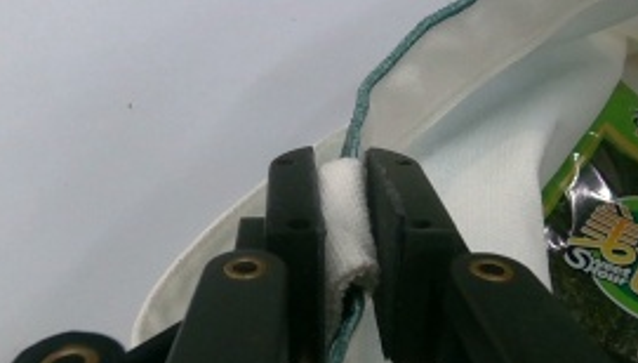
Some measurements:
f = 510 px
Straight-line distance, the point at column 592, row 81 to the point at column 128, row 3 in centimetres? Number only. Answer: 22.3
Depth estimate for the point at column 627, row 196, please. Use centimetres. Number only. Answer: 20.5
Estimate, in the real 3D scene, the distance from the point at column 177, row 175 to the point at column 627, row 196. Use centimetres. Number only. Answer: 18.5
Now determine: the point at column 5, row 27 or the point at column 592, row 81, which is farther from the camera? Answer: point at column 5, row 27
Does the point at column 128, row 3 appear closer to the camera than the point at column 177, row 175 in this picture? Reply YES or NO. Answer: NO
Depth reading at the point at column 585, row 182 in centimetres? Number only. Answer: 20.6
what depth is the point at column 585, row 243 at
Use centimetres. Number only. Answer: 19.6
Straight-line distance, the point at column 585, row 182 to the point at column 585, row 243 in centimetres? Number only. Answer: 2.6
